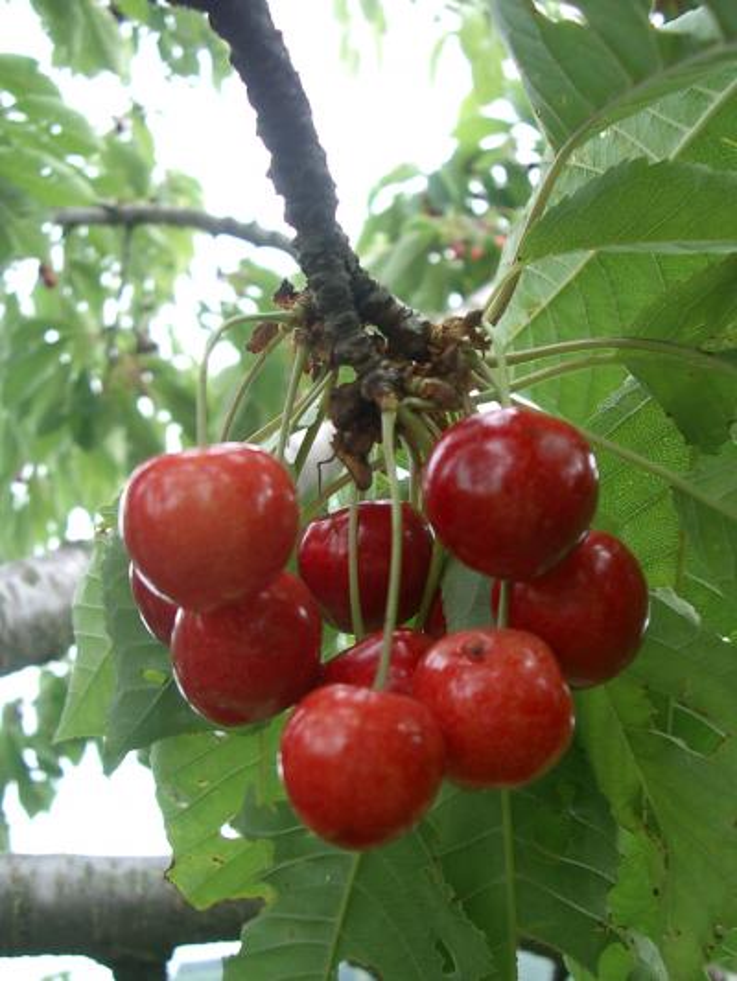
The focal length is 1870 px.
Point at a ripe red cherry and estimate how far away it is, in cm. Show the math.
Location: (511, 492)
Edges: (428, 516), (596, 466)
Apparent span = √((596 − 428)² + (516 − 466)²) = 175 px
Physical span ≈ 2.4 cm
Distance = focal length × physical span ÷ apparent span = 1870 × 2.4 ÷ 175 = 25.6 cm
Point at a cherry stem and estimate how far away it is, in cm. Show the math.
Location: (393, 545)
Edges: (378, 689), (393, 405)
Apparent span = √((393 − 378)² + (689 − 405)²) = 284 px
Physical span ≈ 3.9 cm
Distance = focal length × physical span ÷ apparent span = 1870 × 3.9 ÷ 284 = 25.7 cm
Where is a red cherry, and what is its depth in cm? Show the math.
Location: (209, 523)
Edges: (126, 542), (295, 503)
Apparent span = √((295 − 126)² + (542 − 503)²) = 173 px
Physical span ≈ 2.3 cm
Distance = focal length × physical span ÷ apparent span = 1870 × 2.3 ÷ 173 = 24.9 cm
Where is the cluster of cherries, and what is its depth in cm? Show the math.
Location: (432, 670)
Edges: (140, 608), (645, 623)
Apparent span = √((645 − 140)² + (623 − 608)²) = 505 px
Physical span ≈ 6.8 cm
Distance = focal length × physical span ÷ apparent span = 1870 × 6.8 ÷ 505 = 25.2 cm
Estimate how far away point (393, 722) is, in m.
0.234
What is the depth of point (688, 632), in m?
0.296
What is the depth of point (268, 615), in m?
0.259
